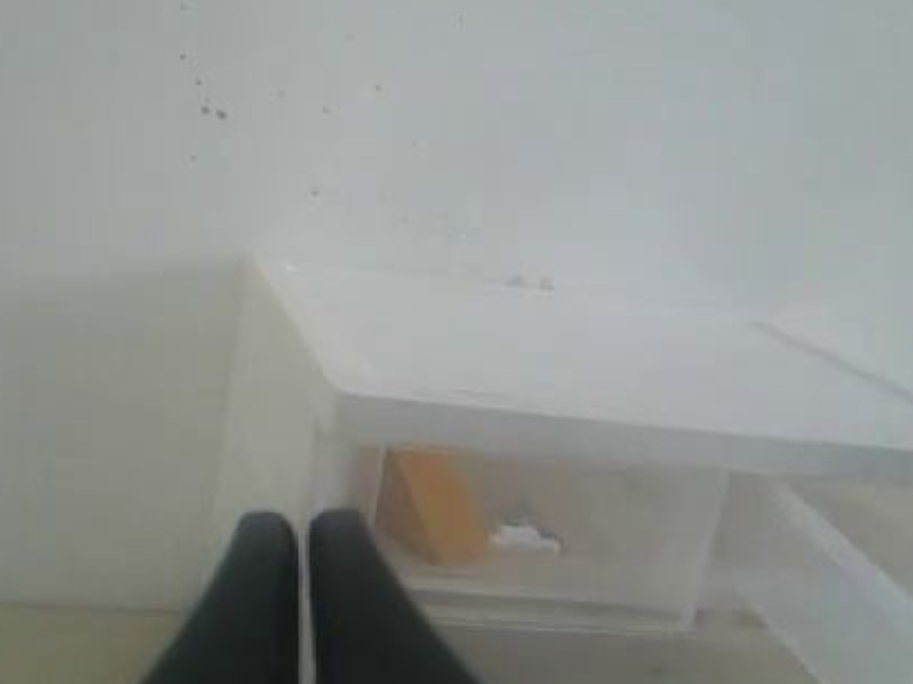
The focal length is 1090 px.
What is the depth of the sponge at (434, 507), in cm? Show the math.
True span ~ 4.5 cm
Edges: (377, 507), (477, 507)
Apparent span = 477 - 377 = 100 px
Distance = focal length * true span / apparent span = 1090 * 4.5 / 100 = 49.0 cm
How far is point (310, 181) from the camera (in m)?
0.66
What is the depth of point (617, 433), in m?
0.45
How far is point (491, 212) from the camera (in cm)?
68.4
